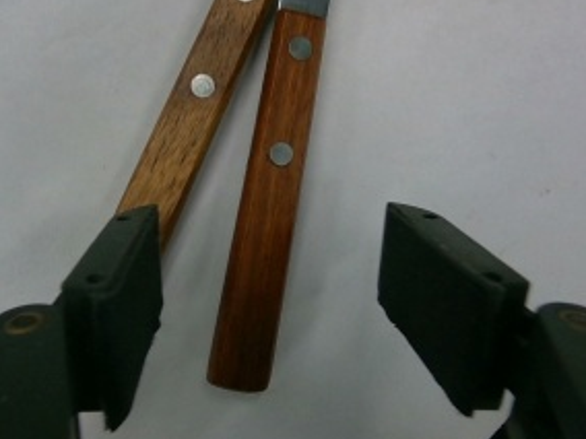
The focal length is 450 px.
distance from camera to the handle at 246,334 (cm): 11
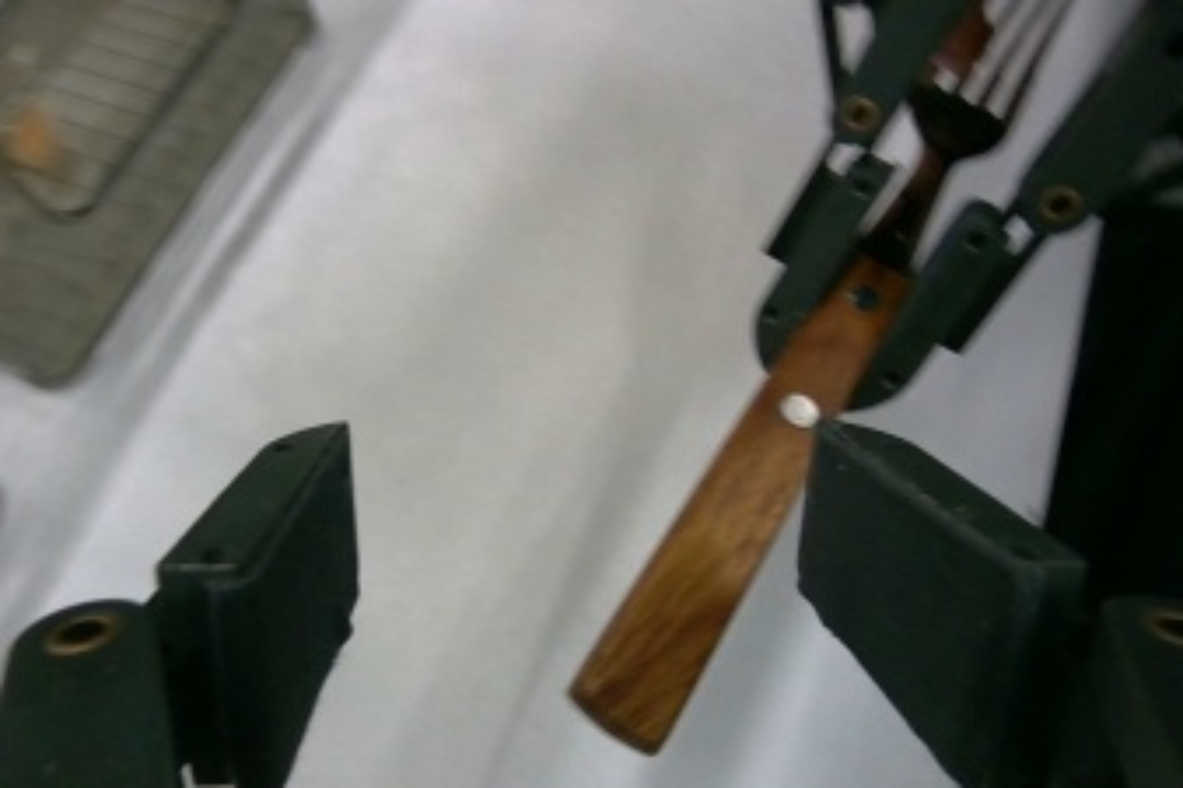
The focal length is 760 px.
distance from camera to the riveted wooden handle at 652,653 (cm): 10
